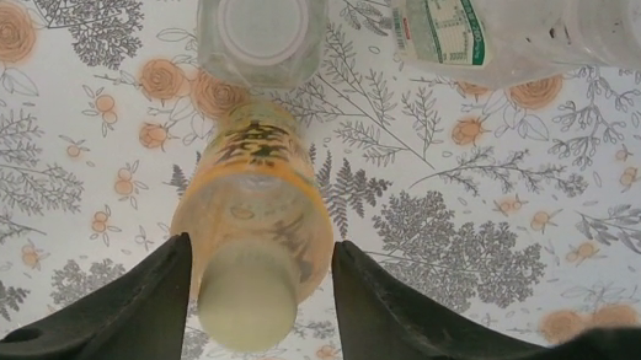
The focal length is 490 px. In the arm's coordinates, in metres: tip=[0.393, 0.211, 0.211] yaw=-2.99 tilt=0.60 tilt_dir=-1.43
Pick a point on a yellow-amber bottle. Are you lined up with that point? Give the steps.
Yellow-amber bottle: at (255, 187)
Going straight down, the gripper lands at: (261, 246)
Error right in the picture ≈ -0.002 m
Error up in the picture ≈ 0.013 m
Picture right, in the arm's axes = (cos(yaw), sin(yaw)) = (cos(-2.99), sin(-2.99)) = (-0.989, -0.151)
Picture up, in the arm's axes = (-sin(yaw), cos(yaw)) = (0.151, -0.989)
Move = error right · picture right + error up · picture up = -0.002 · (-0.989, -0.151) + 0.013 · (0.151, -0.989) = (0.004, -0.013) m
Goal = tip + move = (0.393, 0.211) + (0.004, -0.013) = (0.397, 0.198) m
Distance to move = √(0.004² + (-0.013)²) = 0.014 m
Lined up (within 0.02 m)? 0.014 < 0.02, so yes
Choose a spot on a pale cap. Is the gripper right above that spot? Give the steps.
Pale cap: at (246, 307)
Going straight down, the gripper lands at: (261, 246)
Error right in the picture ≈ -0.004 m
Error up in the picture ≈ -0.012 m
Picture right, in the arm's axes = (cos(yaw), sin(yaw)) = (cos(-2.99), sin(-2.99)) = (-0.989, -0.151)
Picture up, in the arm's axes = (-sin(yaw), cos(yaw)) = (0.151, -0.989)
Move = error right · picture right + error up · picture up = -0.004 · (-0.989, -0.151) + (-0.012) · (0.151, -0.989) = (0.002, 0.012) m
Goal = tip + move = (0.393, 0.211) + (0.002, 0.012) = (0.395, 0.223) m
Distance to move = √(0.002² + 0.012²) = 0.012 m
Lined up (within 0.02 m)? 0.012 < 0.02, so yes
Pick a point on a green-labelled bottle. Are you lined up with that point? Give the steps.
Green-labelled bottle: at (511, 10)
Going straight down, the gripper lands at: (261, 246)
Error right in the picture ≈ 0.085 m
Error up in the picture ≈ 0.072 m
Picture right, in the arm's axes = (cos(yaw), sin(yaw)) = (cos(-2.99), sin(-2.99)) = (-0.989, -0.151)
Picture up, in the arm's axes = (-sin(yaw), cos(yaw)) = (0.151, -0.989)
Move = error right · picture right + error up · picture up = 0.085 · (-0.989, -0.151) + 0.072 · (0.151, -0.989) = (-0.073, -0.084) m
Goal = tip + move = (0.393, 0.211) + (-0.073, -0.084) = (0.320, 0.127) m
Distance to move = √((-0.073)² + (-0.084)²) = 0.111 m
Lined up (within 0.02 m)? 0.111 ≥ 0.02, so no
